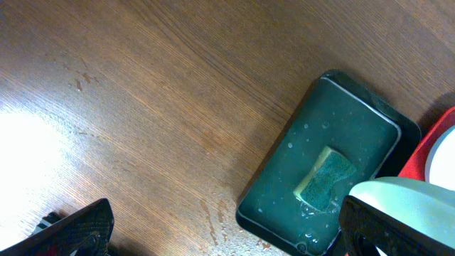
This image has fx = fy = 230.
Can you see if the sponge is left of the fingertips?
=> no
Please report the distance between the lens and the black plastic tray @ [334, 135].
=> 37.4 cm
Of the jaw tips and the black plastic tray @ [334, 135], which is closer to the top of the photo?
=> the black plastic tray @ [334, 135]
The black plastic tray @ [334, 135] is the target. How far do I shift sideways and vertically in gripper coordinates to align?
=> right: 17.3 cm / down: 10.3 cm
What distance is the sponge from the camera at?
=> 36.0 cm
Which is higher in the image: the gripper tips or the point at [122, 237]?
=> the gripper tips
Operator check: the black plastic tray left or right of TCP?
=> right
